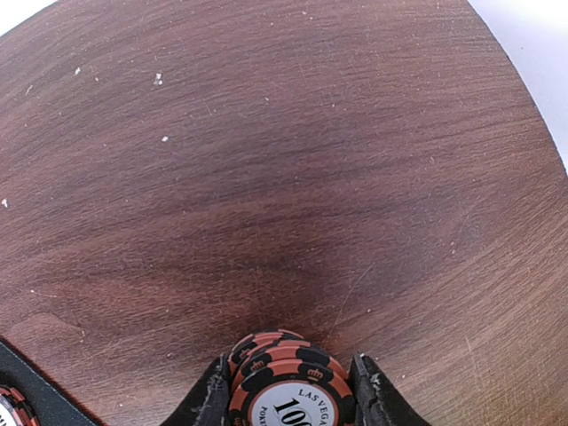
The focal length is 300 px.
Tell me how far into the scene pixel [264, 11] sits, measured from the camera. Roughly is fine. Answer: Approx. 14 cm.
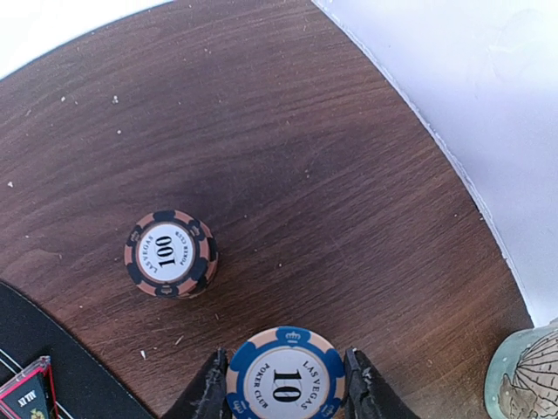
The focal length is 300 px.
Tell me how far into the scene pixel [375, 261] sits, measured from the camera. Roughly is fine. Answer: Approx. 17 cm.
